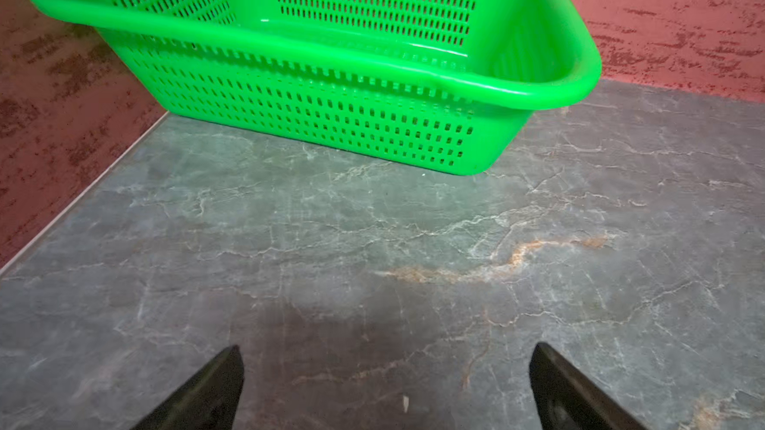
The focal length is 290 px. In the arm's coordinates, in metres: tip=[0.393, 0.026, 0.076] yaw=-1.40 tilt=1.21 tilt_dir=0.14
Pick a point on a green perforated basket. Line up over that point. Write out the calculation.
Green perforated basket: at (424, 42)
Where the gripper would land: (372, 401)
Gap right in the image: about 0.058 m
Gap up in the image: about 0.349 m
Image right, in the arm's axes = (cos(yaw), sin(yaw)) = (cos(-1.40), sin(-1.40)) = (0.170, -0.985)
Image up, in the arm's axes = (-sin(yaw), cos(yaw)) = (0.985, 0.170)
Move = gap right * image right + gap up * image up = 0.058 * (0.170, -0.985) + 0.349 * (0.985, 0.170) = (0.354, 0.002) m
Target = tip + move = (0.393, 0.026) + (0.354, 0.002) = (0.747, 0.028) m
Distance to move = sqrt(0.354^2 + 0.002^2) = 0.354 m
Lined up before the move (within 0.02 m)? 0.354 >= 0.02, so no
